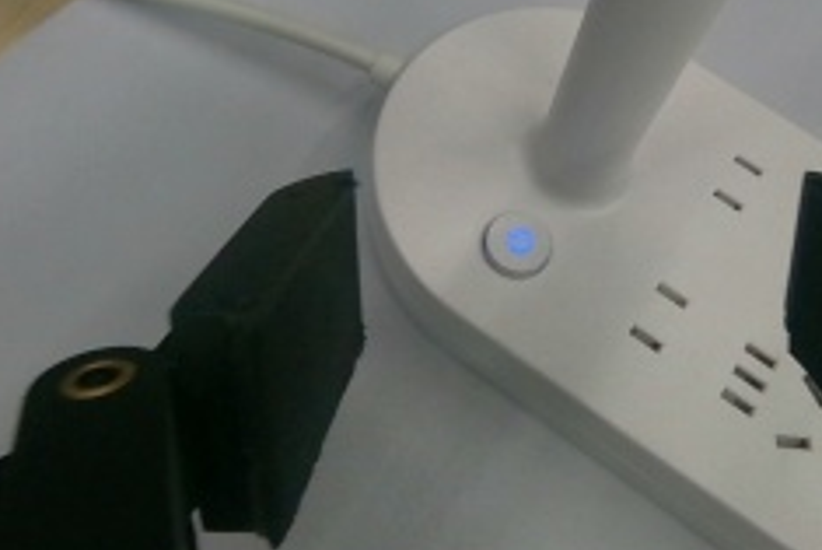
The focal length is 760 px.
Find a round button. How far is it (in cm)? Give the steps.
Position in the image: (515, 243)
Edge pixels: (484, 246), (550, 246)
Size in the image = 550 - 484 = 66 px
True size ≈ 1.5 cm
Distance from the camera = focal length * true size / size in the image = 760 * 1.5 / 66 = 17.3 cm
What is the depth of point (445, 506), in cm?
17.7
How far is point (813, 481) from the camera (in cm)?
16.2
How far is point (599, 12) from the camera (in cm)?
13.6
